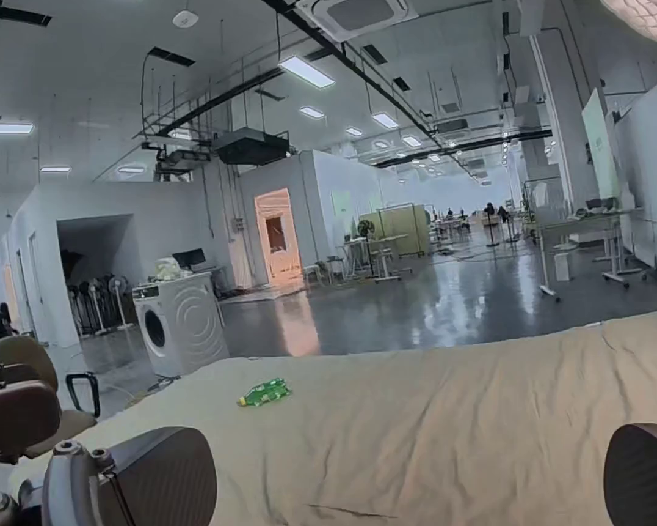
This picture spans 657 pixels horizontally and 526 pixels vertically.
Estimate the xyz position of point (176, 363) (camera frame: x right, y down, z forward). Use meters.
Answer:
(-1.334, 0.836, 2.775)

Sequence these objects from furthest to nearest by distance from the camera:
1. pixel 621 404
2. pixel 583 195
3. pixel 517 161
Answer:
pixel 517 161 → pixel 583 195 → pixel 621 404

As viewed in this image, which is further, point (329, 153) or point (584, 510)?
point (329, 153)

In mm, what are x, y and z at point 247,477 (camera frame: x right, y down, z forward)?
(-196, 451, 650)

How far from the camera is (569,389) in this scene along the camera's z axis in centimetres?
64.0

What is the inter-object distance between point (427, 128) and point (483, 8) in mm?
3096

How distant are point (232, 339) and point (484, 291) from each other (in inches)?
123.37

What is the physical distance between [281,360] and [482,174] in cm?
690.5

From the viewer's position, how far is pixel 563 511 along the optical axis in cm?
34.0

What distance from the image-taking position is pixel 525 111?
627.0cm

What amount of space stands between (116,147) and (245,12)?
168.25 inches

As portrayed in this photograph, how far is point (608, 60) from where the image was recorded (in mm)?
4610

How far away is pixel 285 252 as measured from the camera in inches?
329.45

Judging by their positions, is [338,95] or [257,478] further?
[338,95]

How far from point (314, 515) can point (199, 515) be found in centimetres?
56.1

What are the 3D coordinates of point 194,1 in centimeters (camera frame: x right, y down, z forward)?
(-249.4, -421.0, 451.0)

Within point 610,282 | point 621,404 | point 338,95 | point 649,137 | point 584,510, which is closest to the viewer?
point 584,510

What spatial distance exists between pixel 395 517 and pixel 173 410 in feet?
3.015

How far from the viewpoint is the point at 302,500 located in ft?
1.813

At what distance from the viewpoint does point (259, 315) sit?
5400mm

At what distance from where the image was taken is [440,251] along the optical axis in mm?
7012

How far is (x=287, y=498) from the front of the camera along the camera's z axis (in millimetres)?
563
